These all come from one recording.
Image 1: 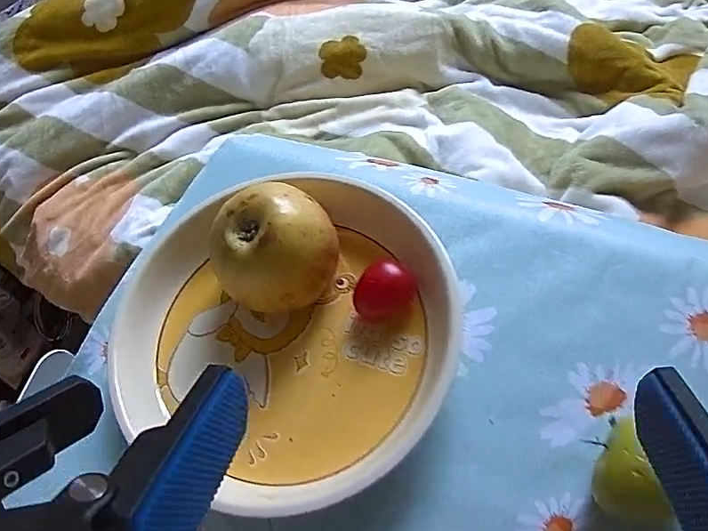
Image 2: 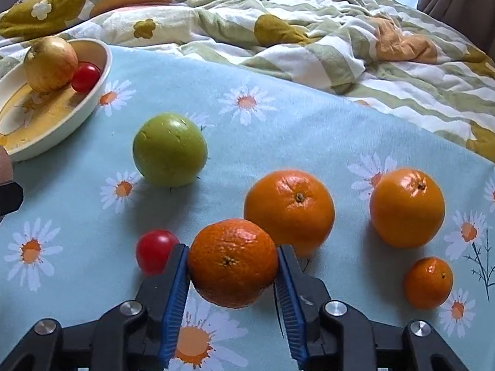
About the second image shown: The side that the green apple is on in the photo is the left.
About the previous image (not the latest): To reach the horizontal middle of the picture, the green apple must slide left.
